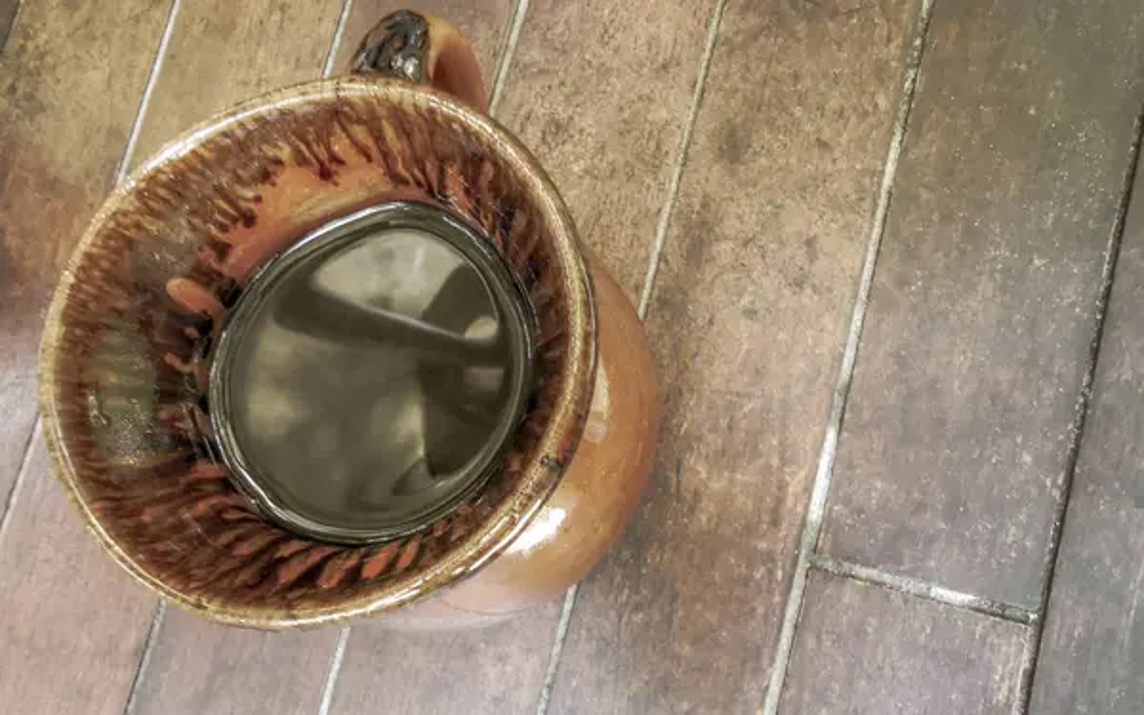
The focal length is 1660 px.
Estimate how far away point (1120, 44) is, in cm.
38.4
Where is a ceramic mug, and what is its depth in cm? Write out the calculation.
Position in the image: (246, 229)
Opposite edges: (52, 309), (653, 401)
Size in pixels = sqrt((653 - 52)^2 + (401 - 309)^2) = 608 px
Actual size ≈ 10.5 cm
Depth = focal length * actual size / size in pixels = 1660 * 10.5 / 608 = 28.7 cm
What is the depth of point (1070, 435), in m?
0.370
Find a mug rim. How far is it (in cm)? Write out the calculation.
Position in the image: (531, 473)
Opposite edges: (65, 492), (584, 264)
Size in pixels = sqrt((584 - 65)^2 + (492 - 264)^2) = 567 px
Actual size ≈ 9.0 cm
Depth = focal length * actual size / size in pixels = 1660 * 9.0 / 567 = 26.3 cm
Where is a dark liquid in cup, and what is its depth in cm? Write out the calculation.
Position in the image: (372, 380)
Opposite edges: (265, 510), (487, 243)
Size in pixels = sqrt((487 - 265)^2 + (510 - 243)^2) = 347 px
Actual size ≈ 6.6 cm
Depth = focal length * actual size / size in pixels = 1660 * 6.6 / 347 = 31.6 cm
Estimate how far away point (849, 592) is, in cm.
37.4
